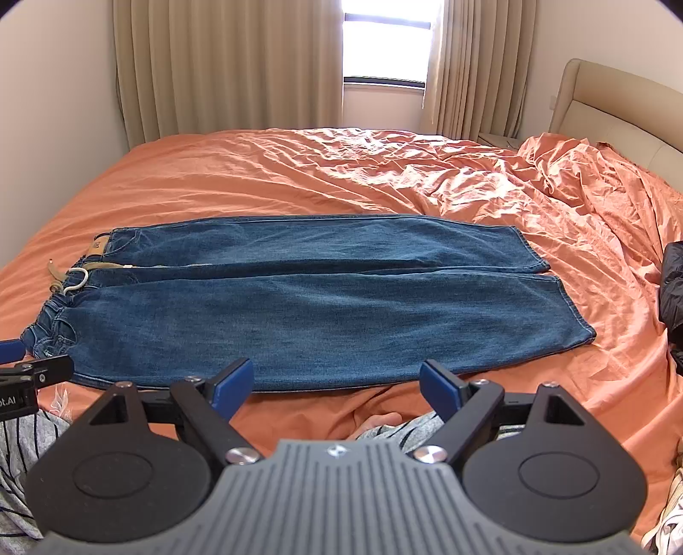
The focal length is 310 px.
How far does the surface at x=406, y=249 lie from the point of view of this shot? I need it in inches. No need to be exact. About 22 in from the camera.
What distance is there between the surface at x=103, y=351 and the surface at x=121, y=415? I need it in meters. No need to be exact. ~0.38 m
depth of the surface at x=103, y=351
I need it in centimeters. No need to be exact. Somewhere near 34 cm.
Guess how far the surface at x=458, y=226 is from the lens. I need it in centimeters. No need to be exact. I'd estimate 64 cm.
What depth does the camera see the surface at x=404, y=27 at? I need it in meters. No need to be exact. That's 1.45 m.
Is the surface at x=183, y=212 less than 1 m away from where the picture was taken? Yes
